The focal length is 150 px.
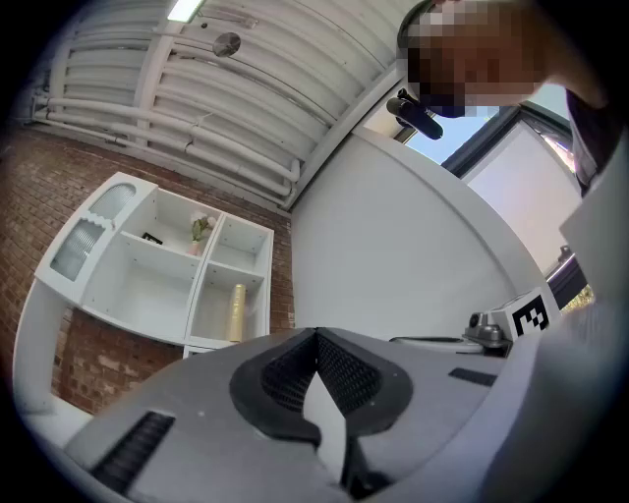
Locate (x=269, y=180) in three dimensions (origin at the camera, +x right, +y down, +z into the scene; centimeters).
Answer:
(-43.2, -64.9, 126.8)

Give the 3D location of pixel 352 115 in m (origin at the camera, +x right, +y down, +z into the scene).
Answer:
(0.314, -1.182, 1.015)

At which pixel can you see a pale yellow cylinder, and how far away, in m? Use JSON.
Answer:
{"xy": [238, 310], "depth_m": 0.529}

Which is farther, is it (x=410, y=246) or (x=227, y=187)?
(x=227, y=187)

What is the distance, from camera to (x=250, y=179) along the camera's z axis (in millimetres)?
1204

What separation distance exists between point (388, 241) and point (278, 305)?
2.753 ft

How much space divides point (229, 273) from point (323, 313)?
535 millimetres

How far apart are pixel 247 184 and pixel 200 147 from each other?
545 millimetres

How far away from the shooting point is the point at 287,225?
5.273 feet

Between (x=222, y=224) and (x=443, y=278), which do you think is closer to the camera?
(x=443, y=278)

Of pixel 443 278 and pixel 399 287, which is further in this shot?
pixel 399 287

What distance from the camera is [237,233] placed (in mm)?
810

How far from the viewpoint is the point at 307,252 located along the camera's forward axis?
1153mm

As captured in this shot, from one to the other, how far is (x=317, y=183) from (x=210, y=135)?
3.458 ft

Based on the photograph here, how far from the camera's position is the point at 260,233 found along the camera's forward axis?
2.772 ft

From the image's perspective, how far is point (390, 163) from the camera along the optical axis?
0.713 meters

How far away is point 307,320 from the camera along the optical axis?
88.8cm

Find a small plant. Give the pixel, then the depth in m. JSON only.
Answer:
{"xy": [200, 227], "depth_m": 0.631}

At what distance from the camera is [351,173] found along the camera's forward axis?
100.7 cm

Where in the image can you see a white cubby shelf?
[147, 291]
